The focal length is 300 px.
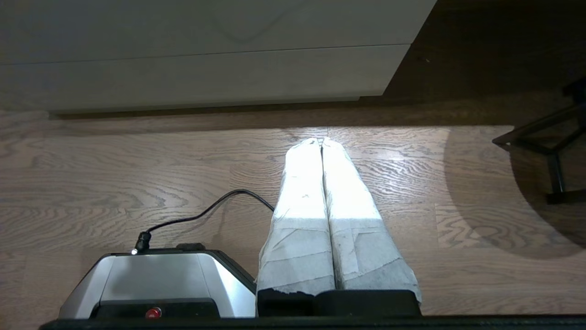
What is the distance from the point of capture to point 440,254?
827 mm

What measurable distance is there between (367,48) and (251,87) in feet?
1.016

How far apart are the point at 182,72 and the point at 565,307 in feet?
3.795

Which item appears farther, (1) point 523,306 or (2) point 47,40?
(1) point 523,306

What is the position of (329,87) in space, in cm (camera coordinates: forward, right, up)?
(77.2, 9.4, 20.5)

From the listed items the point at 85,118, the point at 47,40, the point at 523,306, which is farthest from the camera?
the point at 85,118

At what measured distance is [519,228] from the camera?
0.829m

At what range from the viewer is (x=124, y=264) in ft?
2.038

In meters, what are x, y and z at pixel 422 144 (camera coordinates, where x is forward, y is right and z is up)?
(0.887, 0.390, 0.066)

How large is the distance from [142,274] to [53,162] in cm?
61.0

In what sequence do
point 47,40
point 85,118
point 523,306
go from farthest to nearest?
point 85,118 → point 523,306 → point 47,40

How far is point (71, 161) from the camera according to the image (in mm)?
940

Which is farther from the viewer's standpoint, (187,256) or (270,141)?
(270,141)

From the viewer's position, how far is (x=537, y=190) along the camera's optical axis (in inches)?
33.33

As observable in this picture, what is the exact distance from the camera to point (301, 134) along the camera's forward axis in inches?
35.95

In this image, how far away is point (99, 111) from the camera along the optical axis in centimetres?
91.8

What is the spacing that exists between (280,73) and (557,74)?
0.887 metres

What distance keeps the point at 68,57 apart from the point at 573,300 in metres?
1.365

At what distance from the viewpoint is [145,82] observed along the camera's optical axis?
0.711m

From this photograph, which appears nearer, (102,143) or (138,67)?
(138,67)

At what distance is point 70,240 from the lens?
892 millimetres

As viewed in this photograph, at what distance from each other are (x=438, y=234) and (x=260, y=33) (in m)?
0.713

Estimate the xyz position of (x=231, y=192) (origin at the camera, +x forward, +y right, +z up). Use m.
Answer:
(0.894, -0.189, -0.081)
